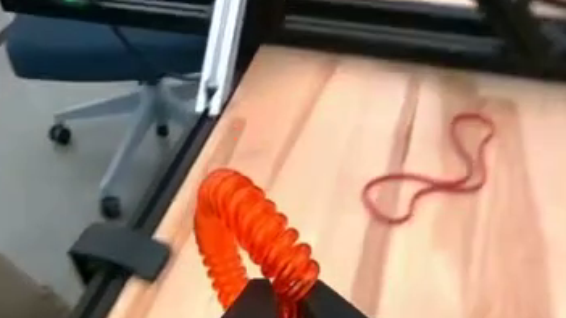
Input: Along the viewing direction, how far away is point 360,41?
Output: Approximately 18.3 inches.
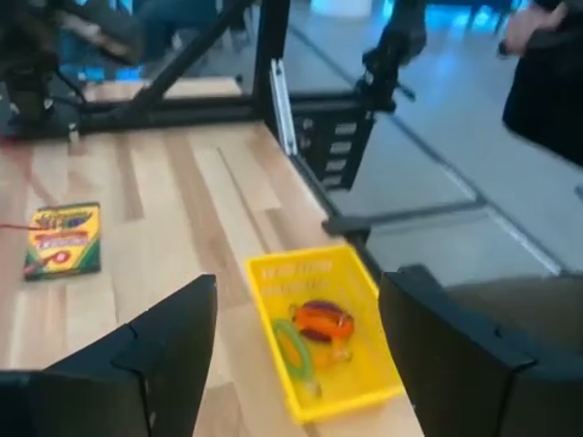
Input: Along the viewing direction, how far away is point 533,183?
Output: Approximately 93.9 inches.
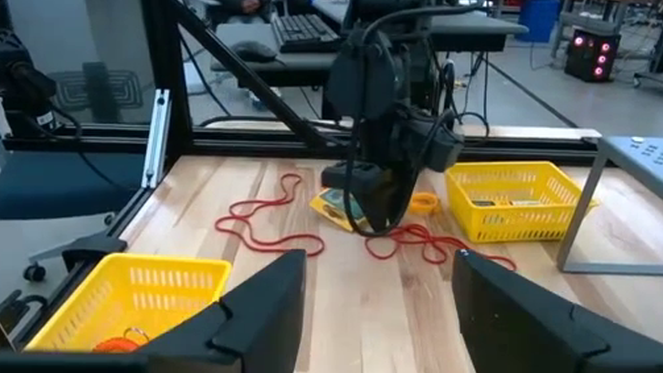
Input: Along the viewing direction, how far away is point 577,361?
Output: Approximately 2.2 inches.
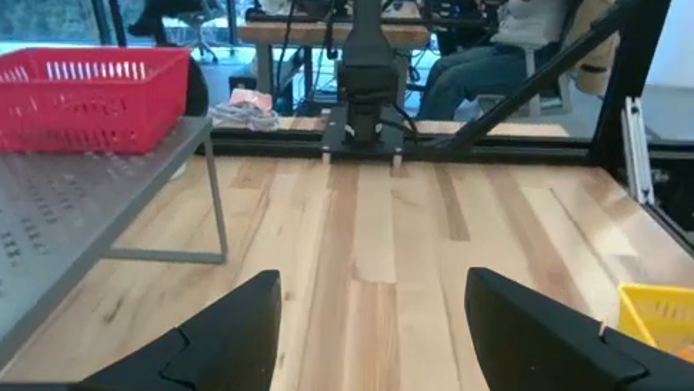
Input: Along the viewing direction, how far away is point 90,97?
Output: Approximately 12.4 inches.
